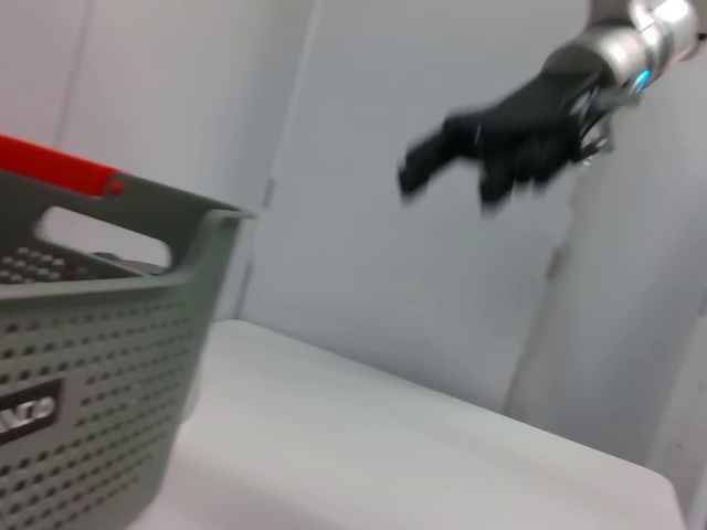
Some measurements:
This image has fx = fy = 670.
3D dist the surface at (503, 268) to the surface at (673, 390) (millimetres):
250
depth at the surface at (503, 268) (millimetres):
868
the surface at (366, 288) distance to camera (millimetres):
915
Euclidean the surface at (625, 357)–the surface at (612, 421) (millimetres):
83
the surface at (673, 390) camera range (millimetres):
830
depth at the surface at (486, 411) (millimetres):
833
